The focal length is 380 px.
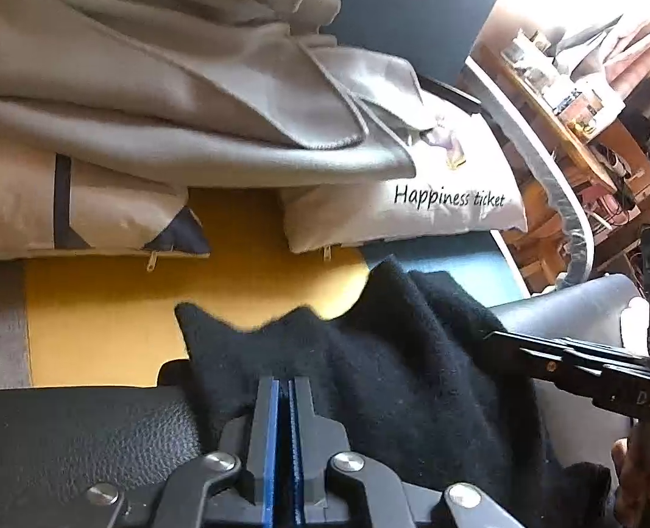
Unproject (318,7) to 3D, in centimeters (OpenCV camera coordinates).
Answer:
(0.3, -34.6, 41.9)

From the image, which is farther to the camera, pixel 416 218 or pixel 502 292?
pixel 502 292

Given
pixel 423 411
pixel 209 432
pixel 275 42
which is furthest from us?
pixel 275 42

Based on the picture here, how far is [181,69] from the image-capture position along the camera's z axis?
27.5 centimetres

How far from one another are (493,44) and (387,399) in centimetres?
123.4

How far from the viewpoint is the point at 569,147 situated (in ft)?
2.770

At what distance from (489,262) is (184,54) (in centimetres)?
55.8

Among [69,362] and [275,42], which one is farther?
[275,42]

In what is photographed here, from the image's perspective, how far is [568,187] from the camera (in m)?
0.592

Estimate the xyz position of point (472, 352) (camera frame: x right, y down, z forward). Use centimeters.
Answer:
(8.2, 4.7, 19.2)

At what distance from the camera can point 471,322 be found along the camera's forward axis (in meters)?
0.198

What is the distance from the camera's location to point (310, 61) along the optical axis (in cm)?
39.7

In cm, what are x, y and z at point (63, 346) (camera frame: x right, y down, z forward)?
(-20.8, 6.4, 24.1)

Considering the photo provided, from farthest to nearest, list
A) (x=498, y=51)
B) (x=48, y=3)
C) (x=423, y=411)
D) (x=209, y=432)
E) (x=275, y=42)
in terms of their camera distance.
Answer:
(x=498, y=51), (x=275, y=42), (x=48, y=3), (x=423, y=411), (x=209, y=432)

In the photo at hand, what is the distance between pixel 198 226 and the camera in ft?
1.044

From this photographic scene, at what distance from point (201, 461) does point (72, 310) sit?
0.260m

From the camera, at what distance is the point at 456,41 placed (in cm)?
60.8

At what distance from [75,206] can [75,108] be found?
3.19 inches

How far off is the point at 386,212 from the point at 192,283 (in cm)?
23.3

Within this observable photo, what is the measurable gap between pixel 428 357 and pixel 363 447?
0.054m

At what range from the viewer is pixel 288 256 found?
0.399 metres

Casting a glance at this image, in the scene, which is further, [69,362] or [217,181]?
[217,181]

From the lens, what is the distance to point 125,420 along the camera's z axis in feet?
0.342
